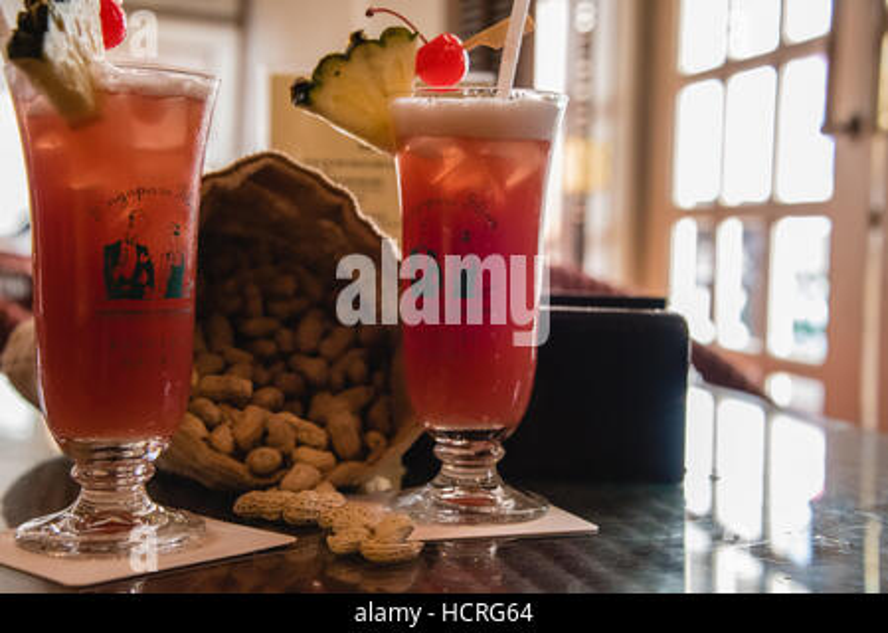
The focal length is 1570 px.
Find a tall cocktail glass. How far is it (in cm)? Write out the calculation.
Pixel: (471, 283)
Edges: (467, 521), (475, 90)
Span in the image = sqrt((475 - 467)^2 + (521 - 90)^2) = 431 px
Real span: about 19.0 cm
Distance from the camera = focal length * real span / span in the image = 1570 * 19.0 / 431 = 69.2 cm
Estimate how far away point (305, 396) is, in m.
0.742
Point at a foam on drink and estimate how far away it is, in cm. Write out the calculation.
Pixel: (477, 117)
Edges: (392, 117), (560, 115)
Span in the image = sqrt((560 - 392)^2 + (117 - 115)^2) = 168 px
Real span: about 7.3 cm
Distance from the camera = focal length * real span / span in the image = 1570 * 7.3 / 168 = 68.2 cm
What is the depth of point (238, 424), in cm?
70.5
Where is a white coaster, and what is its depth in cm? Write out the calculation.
Pixel: (511, 529)
Edges: (410, 537), (594, 525)
Span in the image = sqrt((594 - 410)^2 + (537 - 525)^2) = 184 px
Real span: about 7.7 cm
Distance from the camera = focal length * real span / span in the image = 1570 * 7.7 / 184 = 65.7 cm
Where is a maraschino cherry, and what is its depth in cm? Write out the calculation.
Pixel: (436, 56)
Edges: (372, 6), (463, 78)
Span in the image = sqrt((463 - 372)^2 + (78 - 6)^2) = 116 px
Real span: about 5.0 cm
Distance from the camera = focal length * real span / span in the image = 1570 * 5.0 / 116 = 67.7 cm
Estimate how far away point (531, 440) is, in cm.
76.0
